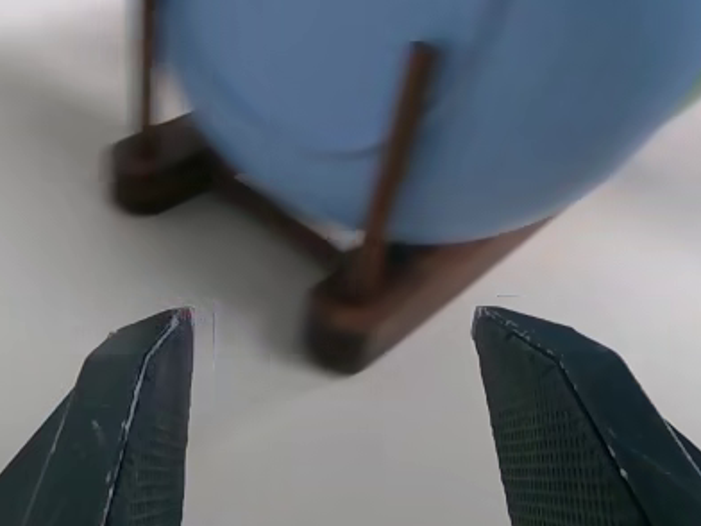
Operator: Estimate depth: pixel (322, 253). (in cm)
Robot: The depth is 23.7 cm.
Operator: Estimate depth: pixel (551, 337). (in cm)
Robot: The depth is 8.7 cm.
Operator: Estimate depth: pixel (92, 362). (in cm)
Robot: The depth is 7.6 cm.
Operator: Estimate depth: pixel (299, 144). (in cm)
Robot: The depth is 19.7 cm.
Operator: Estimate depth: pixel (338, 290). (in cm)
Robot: The depth is 20.5 cm.
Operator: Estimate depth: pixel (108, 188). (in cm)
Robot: The depth is 24.5 cm.
